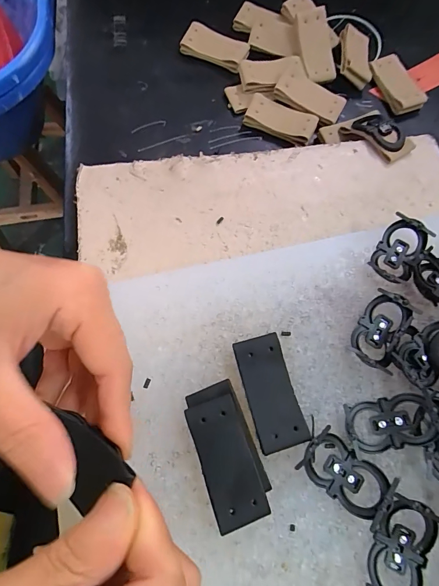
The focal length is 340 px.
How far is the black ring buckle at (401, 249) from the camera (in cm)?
22.6
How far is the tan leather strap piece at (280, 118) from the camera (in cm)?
31.3
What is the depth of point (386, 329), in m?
0.202
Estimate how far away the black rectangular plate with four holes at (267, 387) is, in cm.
19.2
